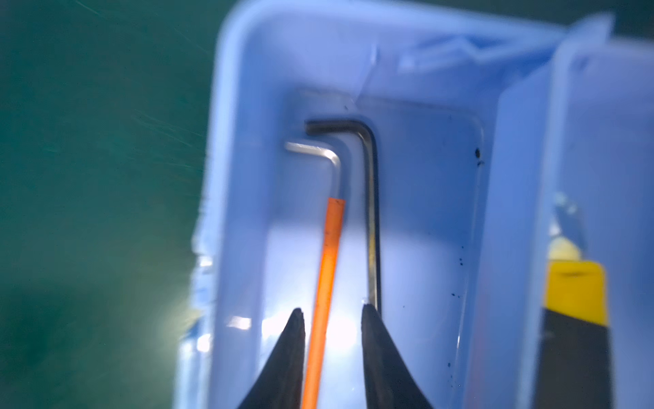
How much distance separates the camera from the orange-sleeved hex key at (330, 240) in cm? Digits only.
14.8
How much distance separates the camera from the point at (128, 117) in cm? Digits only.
14.7
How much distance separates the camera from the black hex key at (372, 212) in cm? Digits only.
15.3
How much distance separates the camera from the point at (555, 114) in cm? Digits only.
6.1
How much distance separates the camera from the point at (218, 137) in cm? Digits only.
8.4
